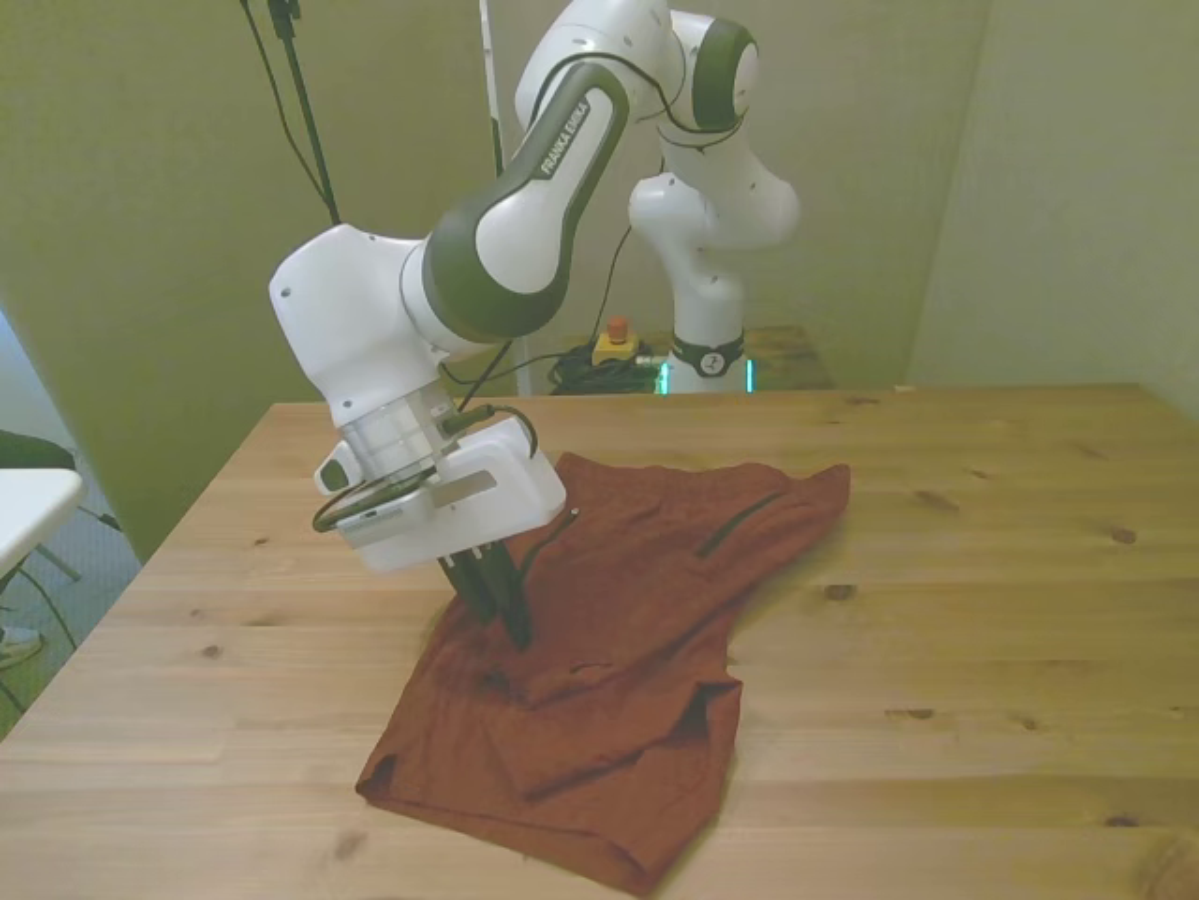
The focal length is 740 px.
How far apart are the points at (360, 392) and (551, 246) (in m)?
0.169
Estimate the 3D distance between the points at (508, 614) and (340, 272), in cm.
28.4
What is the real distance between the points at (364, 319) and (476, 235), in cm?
10.4
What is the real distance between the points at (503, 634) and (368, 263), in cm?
30.7
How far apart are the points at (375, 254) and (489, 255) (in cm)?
11.4
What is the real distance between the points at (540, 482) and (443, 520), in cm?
9.1
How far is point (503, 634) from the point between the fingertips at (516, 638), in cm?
1.2
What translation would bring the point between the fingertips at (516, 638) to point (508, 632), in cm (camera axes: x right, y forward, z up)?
-0.4, -1.5, 0.8
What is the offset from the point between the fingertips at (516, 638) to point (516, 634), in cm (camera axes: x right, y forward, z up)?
0.2, -1.8, 0.8
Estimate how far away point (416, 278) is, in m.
0.531
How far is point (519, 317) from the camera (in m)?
0.500
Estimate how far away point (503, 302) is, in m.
0.488
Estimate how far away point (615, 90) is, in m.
0.589
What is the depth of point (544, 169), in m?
0.522
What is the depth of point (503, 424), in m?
0.524
